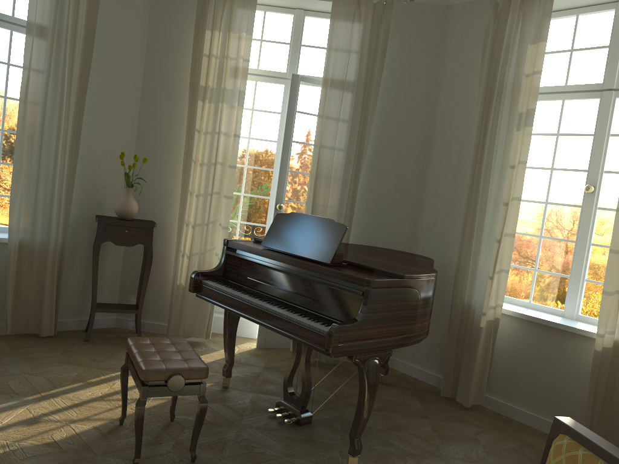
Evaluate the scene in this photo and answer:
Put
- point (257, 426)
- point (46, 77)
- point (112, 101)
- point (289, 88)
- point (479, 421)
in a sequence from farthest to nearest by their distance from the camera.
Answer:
point (289, 88) > point (112, 101) > point (46, 77) > point (479, 421) > point (257, 426)

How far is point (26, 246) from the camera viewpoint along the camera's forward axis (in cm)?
463

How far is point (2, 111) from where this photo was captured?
4729 millimetres

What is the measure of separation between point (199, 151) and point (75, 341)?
2.05m

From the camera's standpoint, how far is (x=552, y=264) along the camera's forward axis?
14.7ft

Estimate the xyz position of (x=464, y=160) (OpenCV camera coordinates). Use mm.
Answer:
(1386, -641, 4794)

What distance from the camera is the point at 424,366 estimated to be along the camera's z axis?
5.00m

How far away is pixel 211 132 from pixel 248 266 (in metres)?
1.75

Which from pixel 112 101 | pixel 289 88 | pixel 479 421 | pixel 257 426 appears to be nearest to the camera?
pixel 257 426

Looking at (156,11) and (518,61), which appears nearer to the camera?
(518,61)

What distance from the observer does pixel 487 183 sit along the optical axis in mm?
4459

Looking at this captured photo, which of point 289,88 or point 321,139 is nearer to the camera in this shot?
point 321,139

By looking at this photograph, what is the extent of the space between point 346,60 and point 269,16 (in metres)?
1.09

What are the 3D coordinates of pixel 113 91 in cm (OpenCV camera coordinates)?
(-184, -132, 504)

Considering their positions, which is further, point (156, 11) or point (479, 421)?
point (156, 11)

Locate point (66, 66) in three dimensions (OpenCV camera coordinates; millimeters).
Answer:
(-2056, -1406, 4542)

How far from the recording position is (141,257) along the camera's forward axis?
209 inches

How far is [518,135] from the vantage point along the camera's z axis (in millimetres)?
4178

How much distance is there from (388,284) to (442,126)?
96.6 inches

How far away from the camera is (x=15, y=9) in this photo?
15.4 ft

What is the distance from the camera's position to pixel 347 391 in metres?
4.44

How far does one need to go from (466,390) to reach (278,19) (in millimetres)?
3933

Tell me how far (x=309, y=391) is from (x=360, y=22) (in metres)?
3.27
